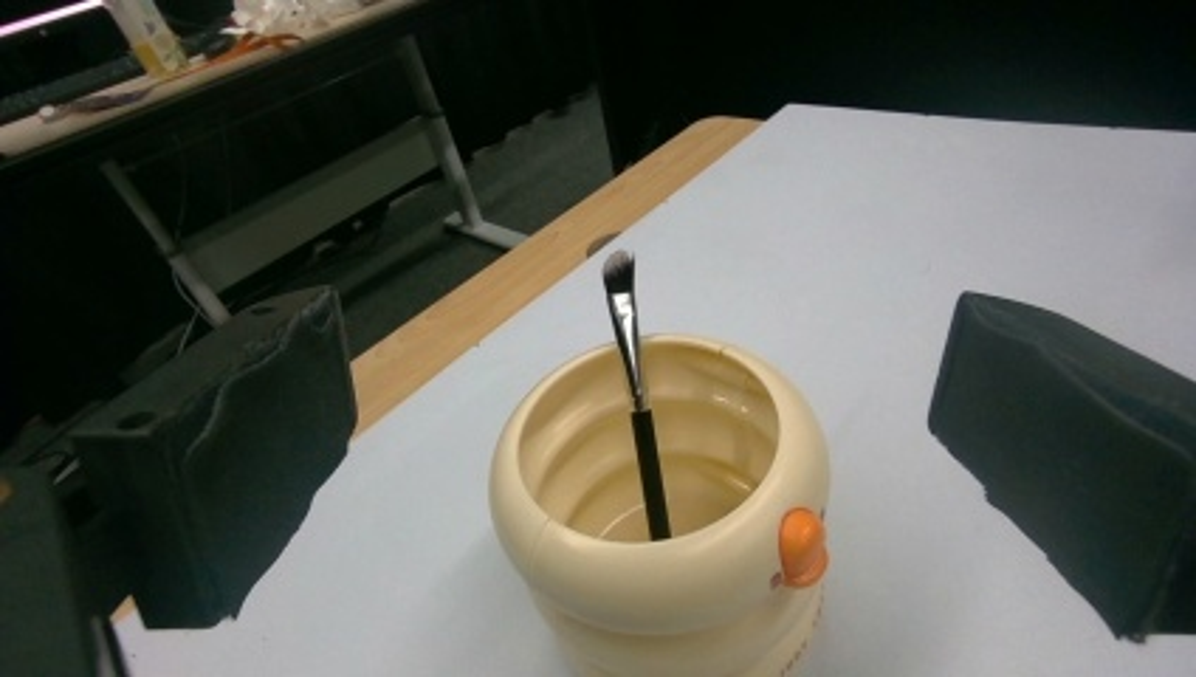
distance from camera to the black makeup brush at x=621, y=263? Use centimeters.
Approx. 20.1 cm
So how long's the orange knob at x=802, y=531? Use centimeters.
Approx. 2.0 cm
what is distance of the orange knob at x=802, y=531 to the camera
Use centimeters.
Approx. 15.2 cm
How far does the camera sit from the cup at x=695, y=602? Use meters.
Approx. 0.152 m
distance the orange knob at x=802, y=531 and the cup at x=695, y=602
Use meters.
Approx. 0.032 m
